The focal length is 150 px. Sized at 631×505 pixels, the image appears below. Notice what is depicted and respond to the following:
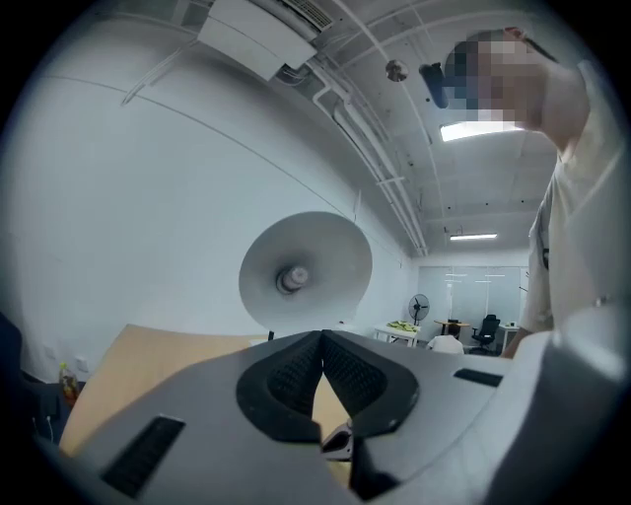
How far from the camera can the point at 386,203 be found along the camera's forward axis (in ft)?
10.043

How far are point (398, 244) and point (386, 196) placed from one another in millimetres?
1795

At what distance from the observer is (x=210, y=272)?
2.698 ft

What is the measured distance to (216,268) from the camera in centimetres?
85.1

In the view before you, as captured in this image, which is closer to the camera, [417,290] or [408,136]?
[408,136]

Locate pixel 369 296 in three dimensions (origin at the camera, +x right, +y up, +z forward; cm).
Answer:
(83.8, -68.9, 224.3)

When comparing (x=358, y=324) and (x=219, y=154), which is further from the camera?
(x=358, y=324)

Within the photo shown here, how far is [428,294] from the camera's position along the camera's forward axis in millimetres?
3923

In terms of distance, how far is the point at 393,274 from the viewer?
10.298ft

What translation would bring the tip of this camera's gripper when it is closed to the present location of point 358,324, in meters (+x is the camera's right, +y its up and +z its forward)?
(0.603, -0.983, 1.901)

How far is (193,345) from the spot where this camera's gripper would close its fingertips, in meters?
0.926

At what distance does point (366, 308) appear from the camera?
2.175m

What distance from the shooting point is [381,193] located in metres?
2.845

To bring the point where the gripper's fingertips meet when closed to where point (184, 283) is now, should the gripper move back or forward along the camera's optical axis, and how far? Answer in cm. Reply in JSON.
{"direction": "forward", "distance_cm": 59.8}

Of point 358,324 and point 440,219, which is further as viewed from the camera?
point 440,219

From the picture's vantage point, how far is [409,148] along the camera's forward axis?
214.0 centimetres

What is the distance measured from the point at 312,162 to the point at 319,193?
37.2cm

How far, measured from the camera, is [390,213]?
3197 millimetres

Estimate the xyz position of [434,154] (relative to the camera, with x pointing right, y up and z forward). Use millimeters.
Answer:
(2175, 1829, 2018)

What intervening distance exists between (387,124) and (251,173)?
7.132 ft

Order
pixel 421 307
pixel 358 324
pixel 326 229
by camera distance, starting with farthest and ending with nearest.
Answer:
pixel 421 307
pixel 358 324
pixel 326 229

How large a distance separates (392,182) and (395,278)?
7.193 feet

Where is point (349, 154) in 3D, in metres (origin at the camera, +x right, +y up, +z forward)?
(0.521, 1.564, 2.071)

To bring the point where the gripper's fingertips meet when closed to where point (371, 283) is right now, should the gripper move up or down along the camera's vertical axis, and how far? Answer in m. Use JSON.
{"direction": "down", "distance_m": 0.440}

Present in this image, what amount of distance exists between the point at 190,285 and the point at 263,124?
1450mm

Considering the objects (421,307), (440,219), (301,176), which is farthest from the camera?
(421,307)

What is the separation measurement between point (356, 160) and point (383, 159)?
2.672 feet
